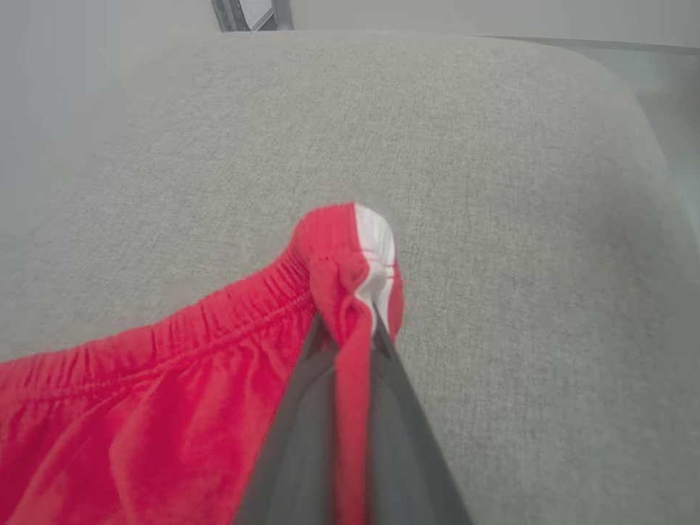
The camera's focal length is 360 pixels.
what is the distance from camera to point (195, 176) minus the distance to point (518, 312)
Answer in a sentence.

I'd say 6.3 cm.

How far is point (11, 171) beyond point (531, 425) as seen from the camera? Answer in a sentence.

My estimate is 11.1 cm.

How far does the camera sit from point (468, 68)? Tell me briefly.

Estimated at 29.1 cm.

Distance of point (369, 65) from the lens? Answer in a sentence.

The camera is 30.0 cm from point (369, 65).

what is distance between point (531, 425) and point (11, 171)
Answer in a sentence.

It's about 34.2 cm.

